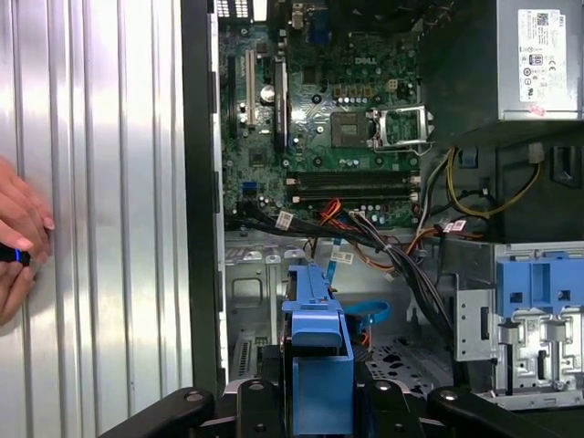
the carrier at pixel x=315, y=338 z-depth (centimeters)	12.2
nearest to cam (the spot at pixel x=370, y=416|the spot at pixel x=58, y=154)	spot at pixel x=370, y=416
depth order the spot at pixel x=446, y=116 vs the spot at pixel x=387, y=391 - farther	spot at pixel x=446, y=116
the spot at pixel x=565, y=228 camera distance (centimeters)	35.0
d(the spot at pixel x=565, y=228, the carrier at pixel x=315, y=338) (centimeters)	34.8
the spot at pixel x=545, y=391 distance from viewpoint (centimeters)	31.0
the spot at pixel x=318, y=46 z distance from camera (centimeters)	43.1
